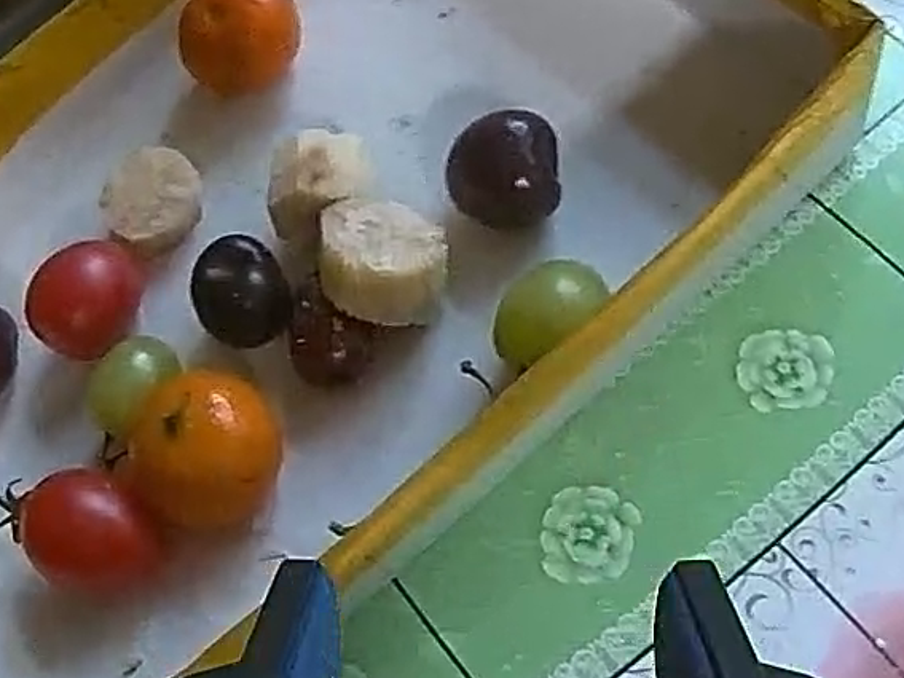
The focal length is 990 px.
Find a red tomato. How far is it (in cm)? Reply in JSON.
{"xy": [86, 292], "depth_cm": 24.4}
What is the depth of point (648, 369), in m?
0.23
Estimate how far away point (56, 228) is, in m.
0.28
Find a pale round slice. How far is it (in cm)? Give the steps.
Pixel: (378, 249)
Edges: (321, 264), (447, 264)
Apparent span = 447 - 321 = 126 px
True span ≈ 2.8 cm
Distance = focal length · true span / apparent span = 990 · 2.8 / 126 = 22.0 cm
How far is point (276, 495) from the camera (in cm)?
22.9
